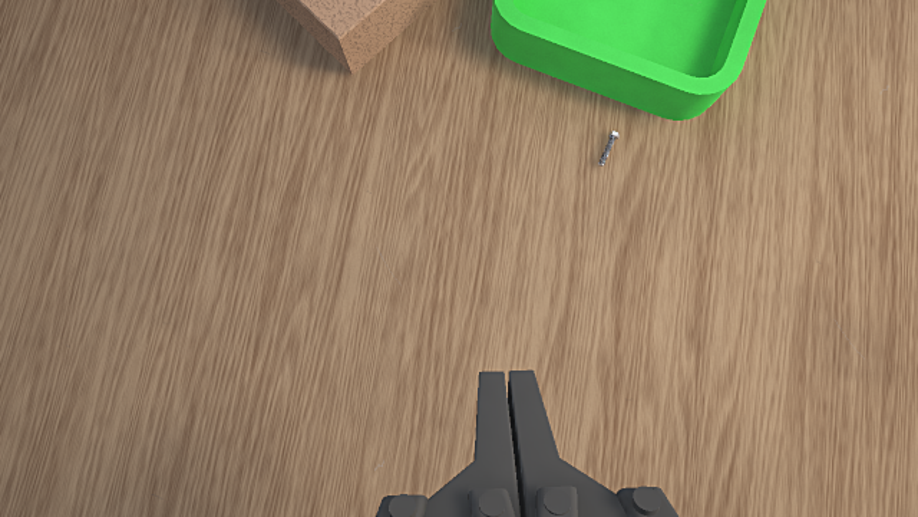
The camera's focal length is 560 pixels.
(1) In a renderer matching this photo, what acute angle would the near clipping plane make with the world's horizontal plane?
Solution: 10°
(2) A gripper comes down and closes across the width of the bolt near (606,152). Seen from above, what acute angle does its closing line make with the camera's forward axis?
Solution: 65°
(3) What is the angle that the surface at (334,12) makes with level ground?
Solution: 0°
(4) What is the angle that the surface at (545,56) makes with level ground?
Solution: 90°
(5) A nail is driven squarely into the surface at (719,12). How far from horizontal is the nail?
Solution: 90°
